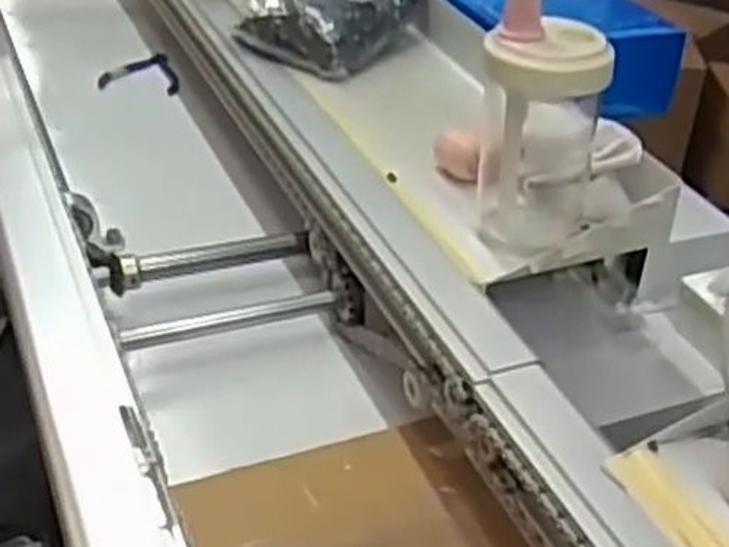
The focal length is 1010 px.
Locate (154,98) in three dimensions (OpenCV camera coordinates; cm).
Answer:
(-22.4, -18.9, 113.5)

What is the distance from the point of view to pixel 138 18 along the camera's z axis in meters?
1.276

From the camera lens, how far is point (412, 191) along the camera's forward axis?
0.754 metres

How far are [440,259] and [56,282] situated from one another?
0.797 ft

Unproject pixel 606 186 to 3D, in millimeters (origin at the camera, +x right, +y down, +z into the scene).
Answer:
(174, -62, 717)

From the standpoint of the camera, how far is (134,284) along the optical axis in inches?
31.26

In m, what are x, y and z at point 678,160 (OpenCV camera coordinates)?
(0.682, -0.245, 2.158)

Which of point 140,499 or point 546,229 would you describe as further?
point 546,229

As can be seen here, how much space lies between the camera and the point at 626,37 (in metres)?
0.907

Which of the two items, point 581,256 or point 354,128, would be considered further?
point 354,128

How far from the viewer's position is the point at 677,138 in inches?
84.47

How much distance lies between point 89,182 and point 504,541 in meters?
0.635

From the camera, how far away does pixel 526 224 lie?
709mm

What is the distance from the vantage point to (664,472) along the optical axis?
51.2 cm

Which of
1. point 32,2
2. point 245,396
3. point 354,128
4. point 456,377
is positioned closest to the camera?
point 456,377

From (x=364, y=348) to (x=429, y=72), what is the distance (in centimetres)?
28.2

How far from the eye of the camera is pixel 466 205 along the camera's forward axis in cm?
73.2

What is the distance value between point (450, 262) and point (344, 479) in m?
0.160

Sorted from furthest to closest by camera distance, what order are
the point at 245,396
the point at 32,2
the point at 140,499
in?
1. the point at 32,2
2. the point at 245,396
3. the point at 140,499

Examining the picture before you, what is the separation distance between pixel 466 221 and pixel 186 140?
0.454 metres

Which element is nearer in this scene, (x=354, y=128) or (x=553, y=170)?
(x=553, y=170)

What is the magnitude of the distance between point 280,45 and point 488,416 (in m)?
0.487

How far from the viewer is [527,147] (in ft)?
2.422
